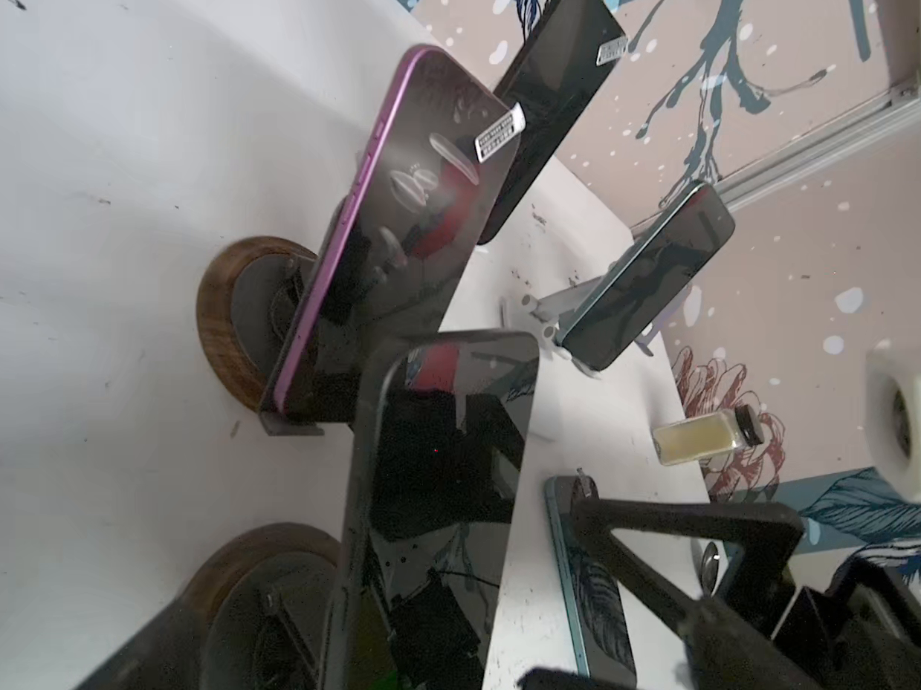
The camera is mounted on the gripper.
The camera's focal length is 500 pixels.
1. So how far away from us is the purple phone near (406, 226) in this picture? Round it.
8 inches
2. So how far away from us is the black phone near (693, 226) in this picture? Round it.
14 inches
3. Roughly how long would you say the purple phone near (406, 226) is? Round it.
6 inches
